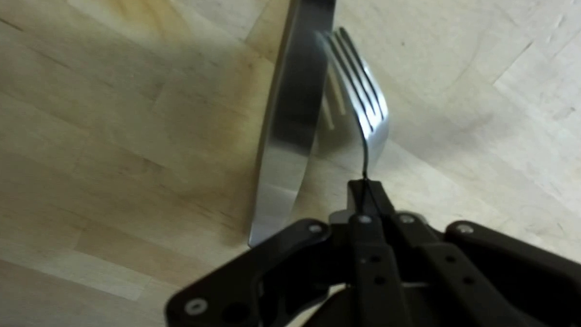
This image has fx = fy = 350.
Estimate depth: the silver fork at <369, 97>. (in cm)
Close to 15.1 cm.

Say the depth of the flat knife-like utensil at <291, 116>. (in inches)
Maybe 6.3 in.

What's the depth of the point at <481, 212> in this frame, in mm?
201 mm, roughly.

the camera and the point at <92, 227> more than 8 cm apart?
Yes

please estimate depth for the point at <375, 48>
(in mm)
150 mm or so.

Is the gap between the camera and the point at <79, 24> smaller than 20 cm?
Yes

